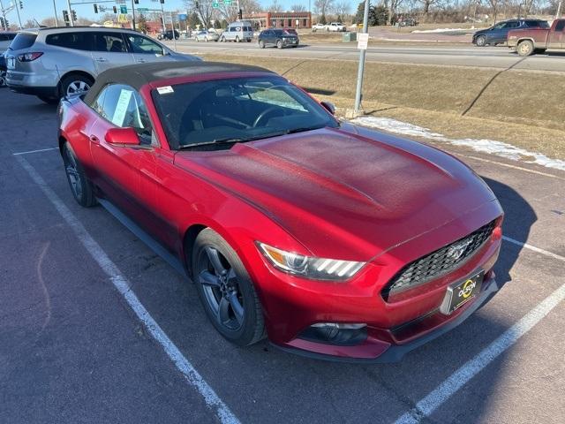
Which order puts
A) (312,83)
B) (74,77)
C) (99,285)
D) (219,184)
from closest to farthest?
(219,184)
(99,285)
(74,77)
(312,83)

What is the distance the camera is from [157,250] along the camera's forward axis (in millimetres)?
3271

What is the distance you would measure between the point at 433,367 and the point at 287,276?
112 cm

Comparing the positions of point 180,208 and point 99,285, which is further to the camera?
point 99,285

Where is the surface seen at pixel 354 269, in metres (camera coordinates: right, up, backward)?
(0.35, -0.28, -2.08)

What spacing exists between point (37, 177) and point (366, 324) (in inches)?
214

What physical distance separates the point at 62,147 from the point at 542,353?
5187 mm

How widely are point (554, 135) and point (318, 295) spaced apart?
8.07 m

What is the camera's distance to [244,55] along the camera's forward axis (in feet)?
84.1

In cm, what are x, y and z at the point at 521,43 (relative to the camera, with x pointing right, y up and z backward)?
(1121, 790, -2008)

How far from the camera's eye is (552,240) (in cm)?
401

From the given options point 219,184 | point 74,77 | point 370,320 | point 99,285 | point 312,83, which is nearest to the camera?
point 370,320

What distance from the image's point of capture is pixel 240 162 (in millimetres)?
2844

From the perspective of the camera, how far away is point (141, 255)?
12.5ft

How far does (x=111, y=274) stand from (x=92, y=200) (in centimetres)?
158

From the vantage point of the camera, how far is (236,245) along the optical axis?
2.32 m

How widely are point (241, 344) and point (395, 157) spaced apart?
5.38 ft

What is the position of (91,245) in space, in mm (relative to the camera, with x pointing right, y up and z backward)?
(-1805, -313, -4039)

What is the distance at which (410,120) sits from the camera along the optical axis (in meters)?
9.86

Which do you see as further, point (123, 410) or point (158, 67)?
point (158, 67)

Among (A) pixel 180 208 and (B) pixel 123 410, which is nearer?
(B) pixel 123 410

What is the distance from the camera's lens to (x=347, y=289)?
2.08 meters

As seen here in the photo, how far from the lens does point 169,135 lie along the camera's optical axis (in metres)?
3.09
